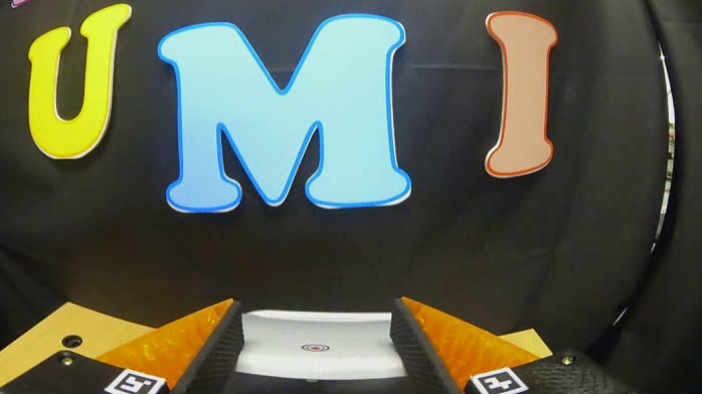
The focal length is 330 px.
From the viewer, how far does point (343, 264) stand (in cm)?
48.1

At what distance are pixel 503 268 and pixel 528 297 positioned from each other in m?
0.12

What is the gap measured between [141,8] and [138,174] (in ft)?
1.02

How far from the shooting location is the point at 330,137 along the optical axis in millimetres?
399

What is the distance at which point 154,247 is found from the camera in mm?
463

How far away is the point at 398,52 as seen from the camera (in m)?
0.39

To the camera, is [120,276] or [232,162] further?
[120,276]

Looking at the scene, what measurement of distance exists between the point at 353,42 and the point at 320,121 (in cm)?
12.6

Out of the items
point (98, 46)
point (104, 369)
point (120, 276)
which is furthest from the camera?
point (120, 276)

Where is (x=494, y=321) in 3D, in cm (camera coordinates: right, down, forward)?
(29.2, 28.6, 55.7)

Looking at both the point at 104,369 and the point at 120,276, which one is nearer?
the point at 104,369

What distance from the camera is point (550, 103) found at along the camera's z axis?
42.6 centimetres

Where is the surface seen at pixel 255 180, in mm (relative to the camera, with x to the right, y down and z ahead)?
(-125, -24, 410)

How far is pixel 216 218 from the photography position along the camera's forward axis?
1.449ft

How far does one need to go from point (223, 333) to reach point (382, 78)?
37.2 centimetres

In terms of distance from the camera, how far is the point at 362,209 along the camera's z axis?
44.7cm

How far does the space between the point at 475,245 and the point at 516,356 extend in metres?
0.43

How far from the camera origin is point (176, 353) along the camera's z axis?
3.57 inches

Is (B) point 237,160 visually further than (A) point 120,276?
No

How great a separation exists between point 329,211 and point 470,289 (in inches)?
12.08

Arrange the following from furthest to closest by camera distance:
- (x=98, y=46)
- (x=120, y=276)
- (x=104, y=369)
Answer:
(x=120, y=276), (x=98, y=46), (x=104, y=369)

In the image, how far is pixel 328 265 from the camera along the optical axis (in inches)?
18.89

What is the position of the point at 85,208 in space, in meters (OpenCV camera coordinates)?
(-0.470, 0.037, 0.433)
